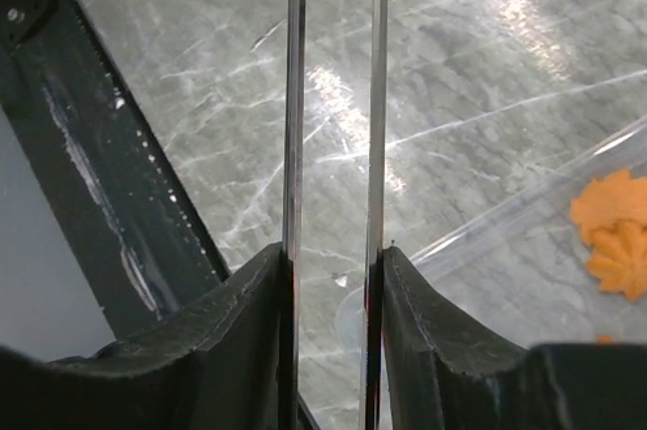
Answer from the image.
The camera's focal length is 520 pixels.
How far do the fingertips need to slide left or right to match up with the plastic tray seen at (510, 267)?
9.8 cm to the right

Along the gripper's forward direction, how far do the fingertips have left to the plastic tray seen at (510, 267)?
about 7.6 cm

